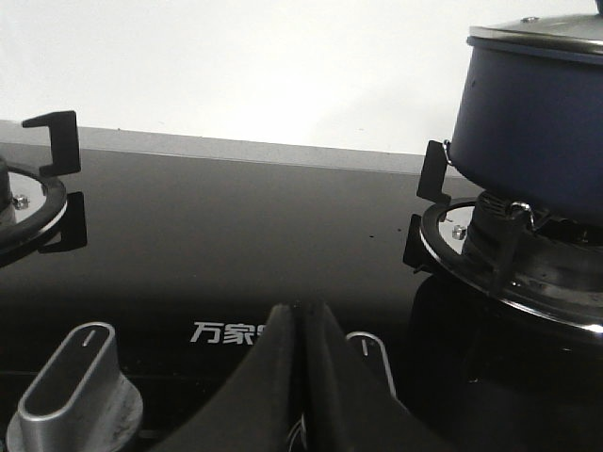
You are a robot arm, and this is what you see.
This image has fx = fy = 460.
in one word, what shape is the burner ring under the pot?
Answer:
round
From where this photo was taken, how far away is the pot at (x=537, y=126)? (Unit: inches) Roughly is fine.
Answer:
10
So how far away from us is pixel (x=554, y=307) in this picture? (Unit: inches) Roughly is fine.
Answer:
11
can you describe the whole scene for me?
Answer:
a glossy black gas stove sits in front of a plain white wall, with a burner on the left and another on the right. a dark blue pot with a lid rests on the right burner, and there are two silvery knobs near the front. a dark, blurry shape, probably part of the gripper, sticks up from the bottom and partly covers the white lettering on the stove.
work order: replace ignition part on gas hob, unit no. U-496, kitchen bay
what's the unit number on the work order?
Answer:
U-496
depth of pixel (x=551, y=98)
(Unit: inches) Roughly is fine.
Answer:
10
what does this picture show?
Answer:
it shows a close view of a dark gas stove with two burners, control knobs at the front and a dark blue pot on the right burner.
